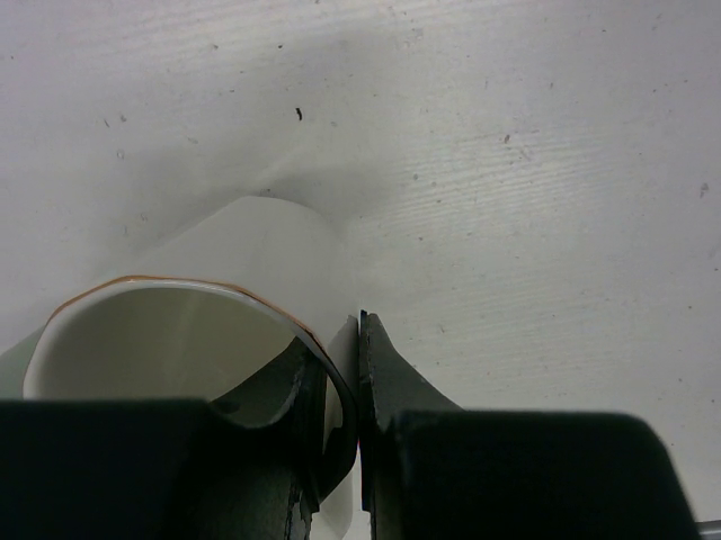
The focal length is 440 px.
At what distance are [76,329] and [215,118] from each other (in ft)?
0.370

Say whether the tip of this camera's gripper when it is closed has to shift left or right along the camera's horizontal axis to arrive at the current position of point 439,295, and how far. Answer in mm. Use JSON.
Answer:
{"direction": "right", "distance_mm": 46}

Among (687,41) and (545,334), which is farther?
(545,334)

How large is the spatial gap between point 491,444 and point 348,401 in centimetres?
8.0

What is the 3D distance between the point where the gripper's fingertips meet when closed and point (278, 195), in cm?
9.1

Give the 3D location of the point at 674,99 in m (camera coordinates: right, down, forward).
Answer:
(0.134, -0.076, 0.190)

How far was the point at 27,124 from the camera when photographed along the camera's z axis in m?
0.190

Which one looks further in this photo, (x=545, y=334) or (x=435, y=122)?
(x=545, y=334)

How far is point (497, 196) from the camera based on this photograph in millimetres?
208

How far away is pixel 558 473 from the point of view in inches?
1.21

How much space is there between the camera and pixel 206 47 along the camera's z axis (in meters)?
0.178

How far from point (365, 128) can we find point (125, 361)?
0.431 ft

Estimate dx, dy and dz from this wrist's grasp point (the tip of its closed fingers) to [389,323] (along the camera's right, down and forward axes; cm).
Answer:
(2.0, 0.3, 9.2)

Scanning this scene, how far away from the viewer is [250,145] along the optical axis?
0.644 feet

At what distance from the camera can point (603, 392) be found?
0.265 m

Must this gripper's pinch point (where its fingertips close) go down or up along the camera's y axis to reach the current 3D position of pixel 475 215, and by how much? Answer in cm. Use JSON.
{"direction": "up", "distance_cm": 5.3}

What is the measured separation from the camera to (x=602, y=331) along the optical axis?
0.802 feet

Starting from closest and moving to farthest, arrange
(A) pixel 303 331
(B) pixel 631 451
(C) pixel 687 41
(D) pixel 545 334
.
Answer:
(B) pixel 631 451 < (A) pixel 303 331 < (C) pixel 687 41 < (D) pixel 545 334

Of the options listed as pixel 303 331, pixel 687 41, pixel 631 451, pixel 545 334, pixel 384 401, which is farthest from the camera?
pixel 545 334

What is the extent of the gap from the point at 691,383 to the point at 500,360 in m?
0.121

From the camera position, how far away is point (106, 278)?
0.729 ft

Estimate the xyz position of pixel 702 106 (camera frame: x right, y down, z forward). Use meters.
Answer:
(0.147, -0.074, 0.191)

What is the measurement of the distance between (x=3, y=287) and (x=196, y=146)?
13.4cm

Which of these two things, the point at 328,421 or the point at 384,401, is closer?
the point at 384,401

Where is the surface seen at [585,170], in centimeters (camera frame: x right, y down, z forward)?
(10.1, -4.8, 20.3)

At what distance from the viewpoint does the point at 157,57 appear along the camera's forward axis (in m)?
0.179
